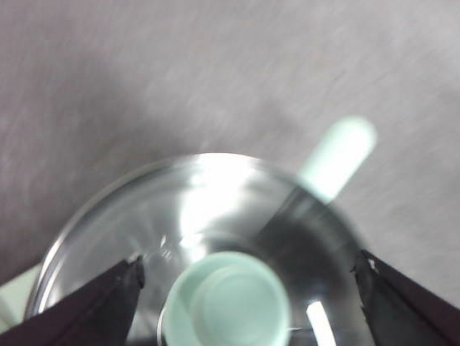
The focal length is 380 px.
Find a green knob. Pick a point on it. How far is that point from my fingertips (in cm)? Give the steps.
Where the fingertips would meet: pixel (252, 264), depth ~ 12.3 cm
Green knob: pixel (225, 311), depth ~ 13.3 cm
Ahead = object depth - fingertip depth = 13.3 - 12.3 = 1.0 cm
Right of the fingertips ~ -0.9 cm
Down from the fingertips ~ 1.9 cm
Total distance = sqrt(ahead**2 + right**2 + down**2) = sqrt(1.0**2 + (-0.9)**2 + 1.9**2) = 2.3 cm
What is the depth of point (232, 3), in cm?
44.7
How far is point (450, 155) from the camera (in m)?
0.414
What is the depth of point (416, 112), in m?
0.430
